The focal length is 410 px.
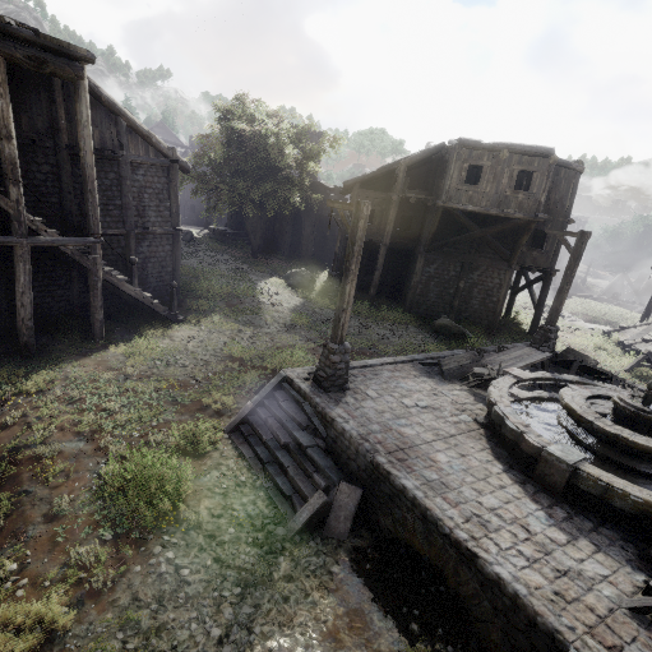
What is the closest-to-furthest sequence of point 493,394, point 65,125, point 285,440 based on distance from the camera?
point 285,440 < point 493,394 < point 65,125

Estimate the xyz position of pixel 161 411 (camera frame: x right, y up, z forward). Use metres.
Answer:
(-4.68, -2.43, 11.18)

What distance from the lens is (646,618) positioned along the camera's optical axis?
592 centimetres

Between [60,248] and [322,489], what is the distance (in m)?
11.3

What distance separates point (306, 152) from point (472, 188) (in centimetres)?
1269

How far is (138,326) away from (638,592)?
1686cm

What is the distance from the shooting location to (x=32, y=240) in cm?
1200

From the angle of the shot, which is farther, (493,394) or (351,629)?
(493,394)

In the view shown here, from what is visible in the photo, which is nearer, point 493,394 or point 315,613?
point 315,613

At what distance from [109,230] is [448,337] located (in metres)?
17.0

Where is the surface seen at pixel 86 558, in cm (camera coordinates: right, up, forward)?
(-415, -402, 665)

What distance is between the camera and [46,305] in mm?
14894

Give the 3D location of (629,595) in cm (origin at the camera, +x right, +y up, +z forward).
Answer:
(447, -399, 625)

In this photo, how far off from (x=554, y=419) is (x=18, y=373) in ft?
48.9

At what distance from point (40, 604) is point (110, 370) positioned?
8.21m

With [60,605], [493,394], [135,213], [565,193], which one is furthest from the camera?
[565,193]

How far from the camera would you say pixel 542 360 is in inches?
518

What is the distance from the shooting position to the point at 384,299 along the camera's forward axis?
27.7 meters

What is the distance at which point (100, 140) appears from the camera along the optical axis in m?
15.1

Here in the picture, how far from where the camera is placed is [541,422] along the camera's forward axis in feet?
32.8

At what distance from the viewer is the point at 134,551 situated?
22.8ft

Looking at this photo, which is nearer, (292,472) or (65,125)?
(292,472)

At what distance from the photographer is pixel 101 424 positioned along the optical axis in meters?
10.2
